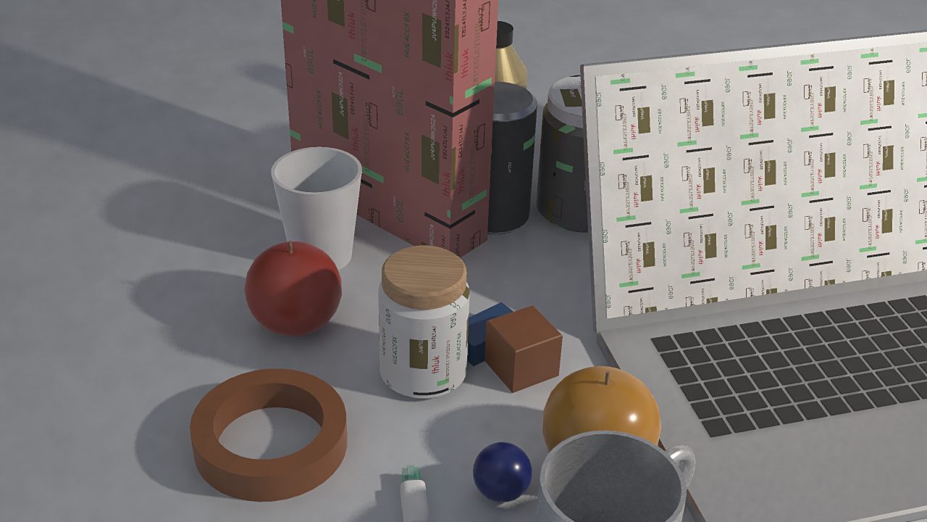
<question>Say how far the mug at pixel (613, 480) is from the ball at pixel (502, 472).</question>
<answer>7.3 cm</answer>
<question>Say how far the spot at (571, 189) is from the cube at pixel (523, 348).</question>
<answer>21.4 cm</answer>
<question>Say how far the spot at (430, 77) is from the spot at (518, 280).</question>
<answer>19.1 cm</answer>
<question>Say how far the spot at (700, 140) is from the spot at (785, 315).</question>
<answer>16.1 cm</answer>
